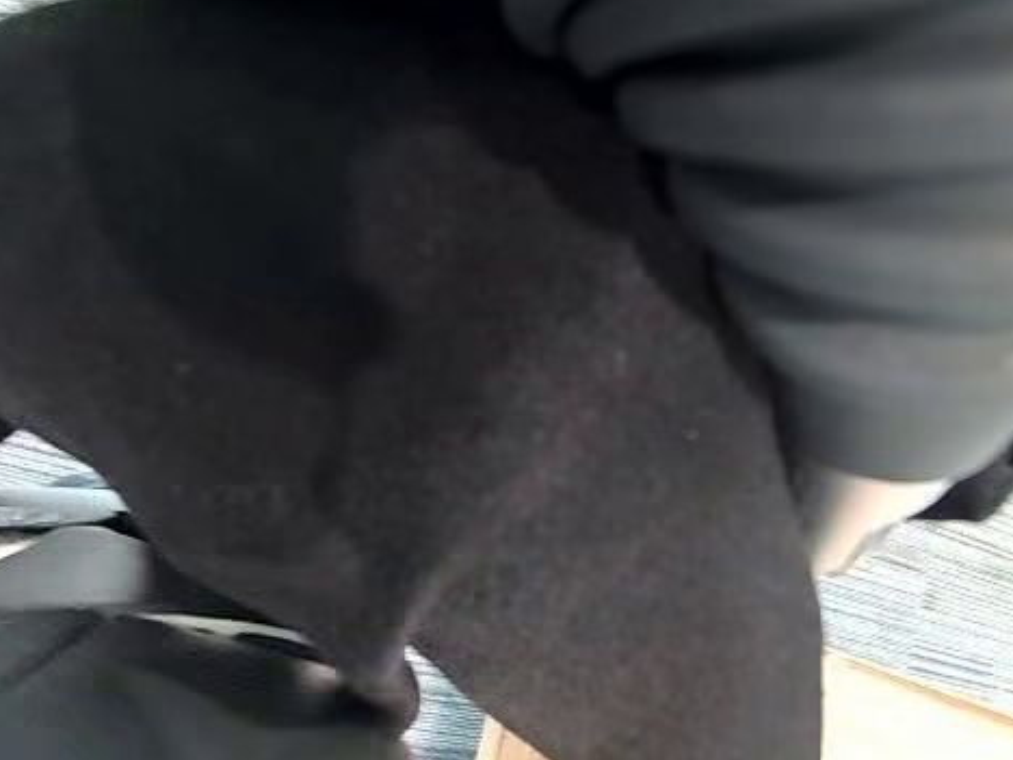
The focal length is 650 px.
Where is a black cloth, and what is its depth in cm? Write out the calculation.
Position in the image: (323, 271)
Opposite edges: (230, 593), (503, 42)
Size in the image = sqrt((503 - 230)**2 + (593 - 42)**2) = 615 px
Real size ~ 7.3 cm
Depth = focal length * real size / size in the image = 650 * 7.3 / 615 = 7.7 cm
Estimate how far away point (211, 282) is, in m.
0.08
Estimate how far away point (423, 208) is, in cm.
7.6
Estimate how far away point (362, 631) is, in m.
0.08
